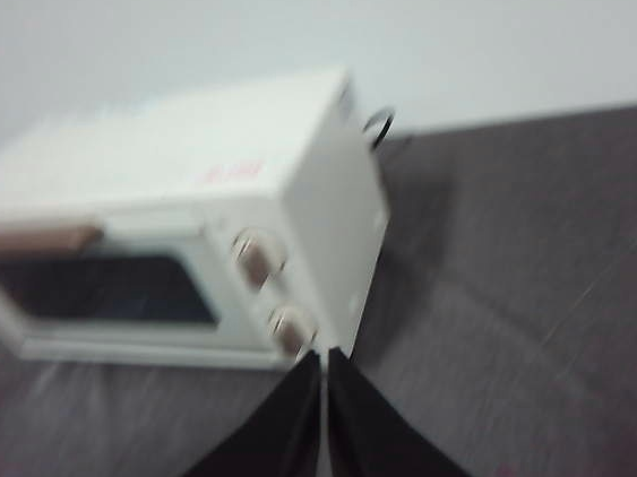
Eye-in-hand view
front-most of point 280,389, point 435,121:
point 280,389
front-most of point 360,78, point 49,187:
point 49,187
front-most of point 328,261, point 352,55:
point 328,261
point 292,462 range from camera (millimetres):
81
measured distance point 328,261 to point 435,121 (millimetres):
435
